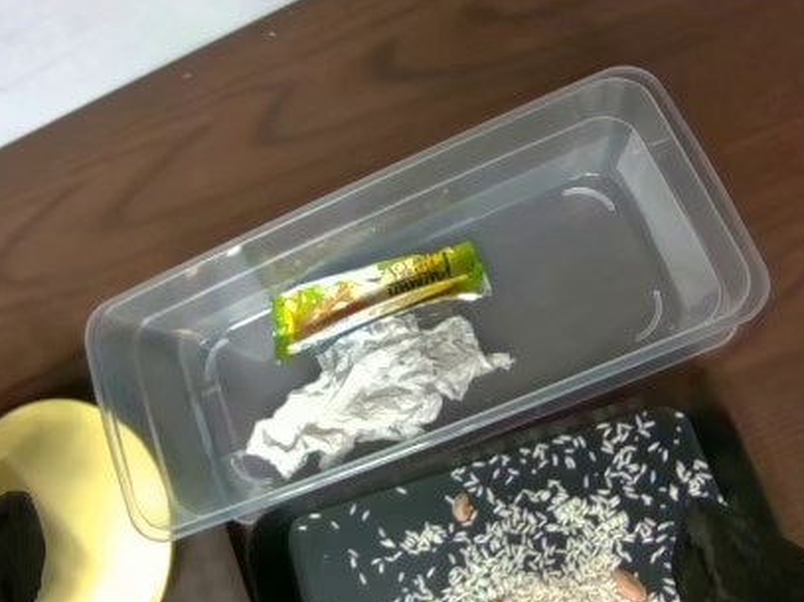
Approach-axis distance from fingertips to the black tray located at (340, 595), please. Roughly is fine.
21 cm
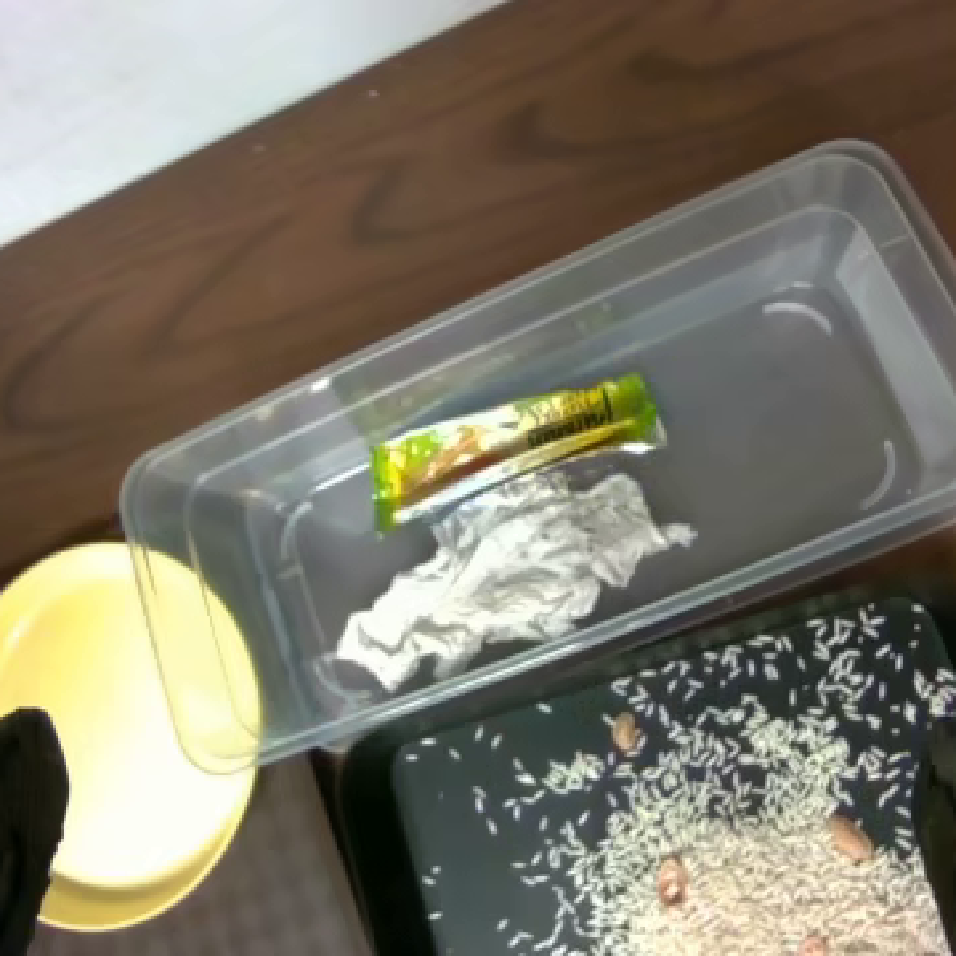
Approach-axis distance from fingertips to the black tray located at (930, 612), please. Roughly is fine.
23 cm
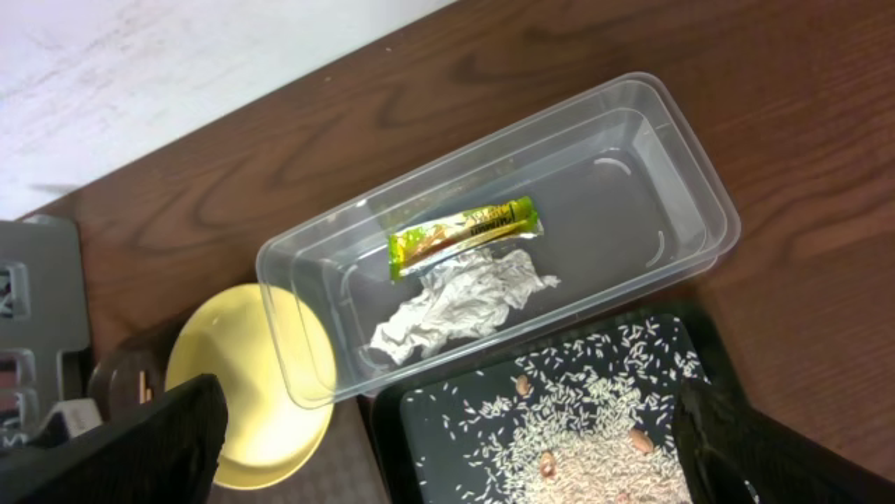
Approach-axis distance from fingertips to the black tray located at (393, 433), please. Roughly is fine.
22 cm
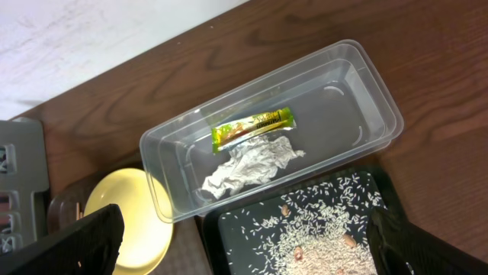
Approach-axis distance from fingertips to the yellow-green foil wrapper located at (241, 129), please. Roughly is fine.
29 cm
